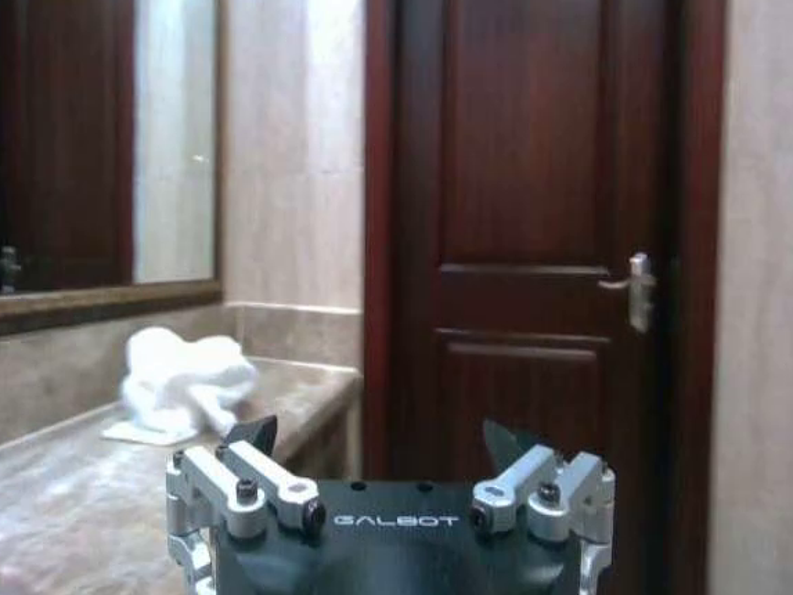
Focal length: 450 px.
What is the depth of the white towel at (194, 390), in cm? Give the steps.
Real size ≈ 20.3 cm
Edge pixels: (122, 381), (244, 397)
Size in pixels = sqrt((244 - 122)^2 + (397 - 381)^2) = 123 px
Distance = focal length * real size / size in pixels = 450 * 20.3 / 123 = 74.3 cm
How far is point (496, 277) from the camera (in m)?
1.211
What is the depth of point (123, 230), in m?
1.372
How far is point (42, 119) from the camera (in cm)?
157.1
